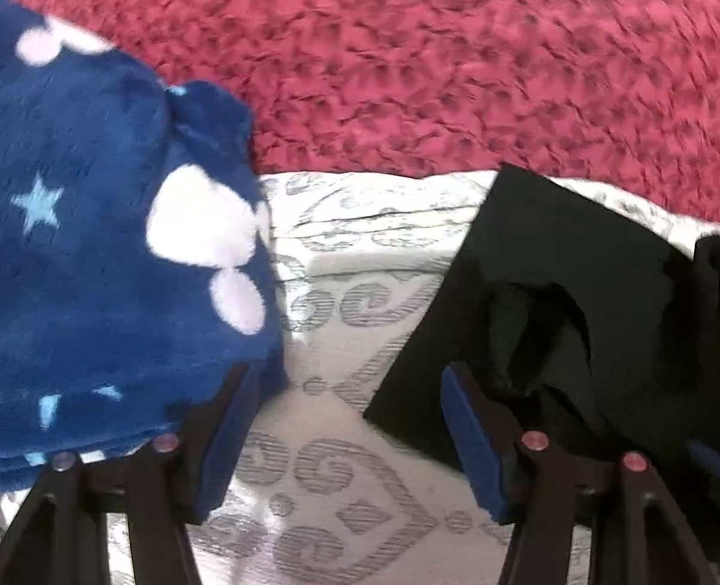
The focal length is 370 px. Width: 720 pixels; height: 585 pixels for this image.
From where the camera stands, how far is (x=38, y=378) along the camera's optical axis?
0.296 ft

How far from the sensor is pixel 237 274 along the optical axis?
0.155 meters

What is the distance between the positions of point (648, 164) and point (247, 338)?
0.876ft

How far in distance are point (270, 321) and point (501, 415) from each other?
0.342 feet

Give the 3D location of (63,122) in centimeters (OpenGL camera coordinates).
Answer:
(-13.4, 7.7, -11.5)

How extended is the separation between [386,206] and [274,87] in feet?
0.350

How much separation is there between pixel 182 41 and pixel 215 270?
0.571ft

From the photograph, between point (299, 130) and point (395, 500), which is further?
point (299, 130)

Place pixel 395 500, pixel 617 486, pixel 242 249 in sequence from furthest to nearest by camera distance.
1. pixel 242 249
2. pixel 395 500
3. pixel 617 486

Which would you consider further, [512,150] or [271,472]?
[512,150]

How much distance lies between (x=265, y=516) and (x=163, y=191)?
0.467ft

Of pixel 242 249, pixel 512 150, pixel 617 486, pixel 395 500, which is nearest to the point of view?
pixel 617 486

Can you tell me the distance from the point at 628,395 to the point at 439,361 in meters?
0.087

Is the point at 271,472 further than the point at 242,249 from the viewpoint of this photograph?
No

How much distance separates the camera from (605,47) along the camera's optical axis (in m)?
0.143

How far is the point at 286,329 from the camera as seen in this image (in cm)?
16.8

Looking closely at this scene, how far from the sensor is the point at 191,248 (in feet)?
0.472

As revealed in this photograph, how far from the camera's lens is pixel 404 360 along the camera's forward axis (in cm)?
15.3

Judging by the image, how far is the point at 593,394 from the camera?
5.08 inches

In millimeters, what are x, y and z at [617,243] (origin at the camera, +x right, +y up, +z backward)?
(129, 23, -152)

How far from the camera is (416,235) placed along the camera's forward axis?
0.195 meters

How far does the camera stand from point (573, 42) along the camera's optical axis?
0.148 m

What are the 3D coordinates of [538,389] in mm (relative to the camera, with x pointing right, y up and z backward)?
(74, -40, -137)
